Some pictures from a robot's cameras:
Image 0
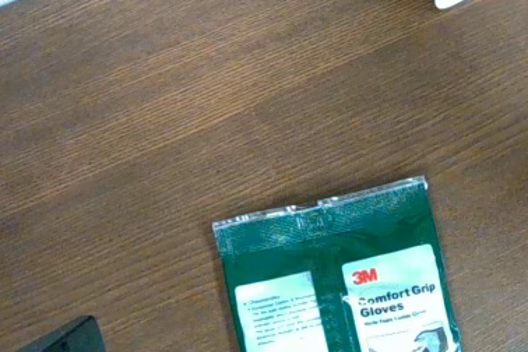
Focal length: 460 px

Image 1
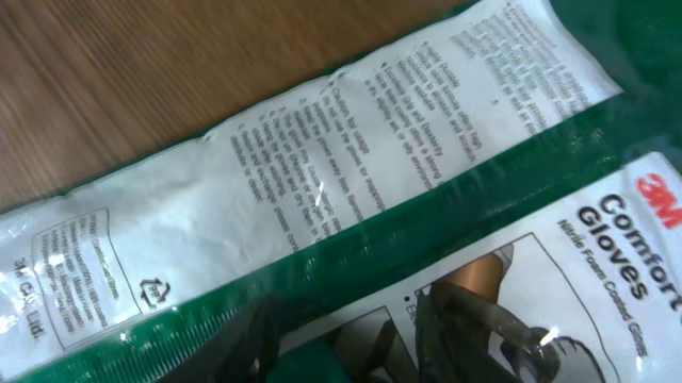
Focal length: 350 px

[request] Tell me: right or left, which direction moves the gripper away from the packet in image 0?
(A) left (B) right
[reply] A
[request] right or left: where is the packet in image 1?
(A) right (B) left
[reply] B
